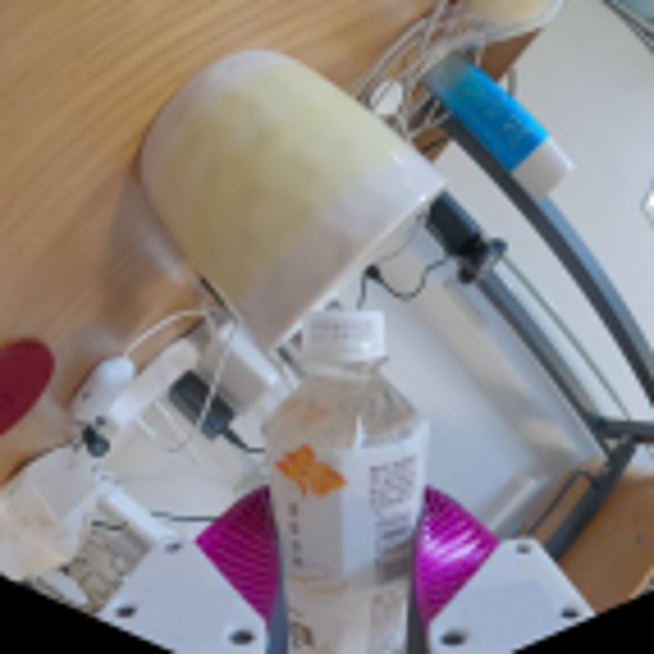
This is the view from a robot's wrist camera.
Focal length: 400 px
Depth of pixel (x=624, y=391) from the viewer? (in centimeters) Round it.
about 56 centimeters
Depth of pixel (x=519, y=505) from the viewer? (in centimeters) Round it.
about 51 centimeters
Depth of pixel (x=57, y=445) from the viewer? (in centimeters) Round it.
about 29 centimeters
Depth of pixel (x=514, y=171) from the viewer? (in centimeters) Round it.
about 25 centimeters
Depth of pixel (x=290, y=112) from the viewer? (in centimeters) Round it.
about 10 centimeters
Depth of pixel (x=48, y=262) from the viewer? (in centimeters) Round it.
about 12 centimeters
